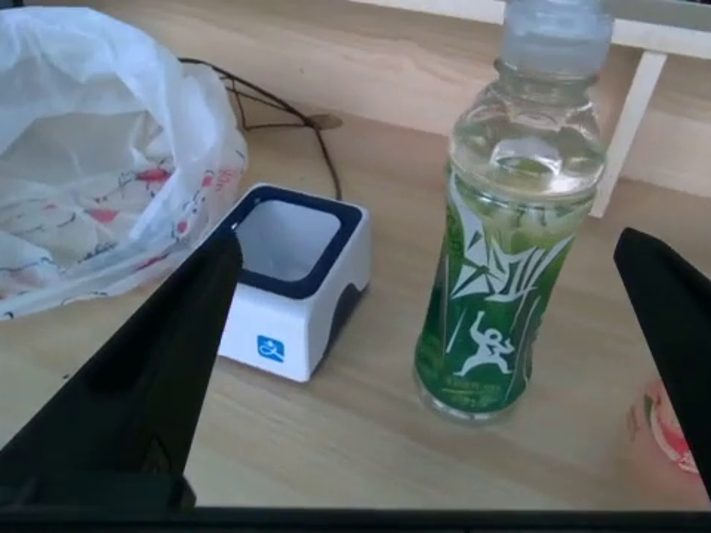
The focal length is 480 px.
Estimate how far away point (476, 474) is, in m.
0.266
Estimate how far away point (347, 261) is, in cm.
31.3
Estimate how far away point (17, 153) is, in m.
0.477
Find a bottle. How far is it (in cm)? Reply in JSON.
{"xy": [528, 150], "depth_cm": 18.0}
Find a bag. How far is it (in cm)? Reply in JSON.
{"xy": [88, 147], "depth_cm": 50.9}
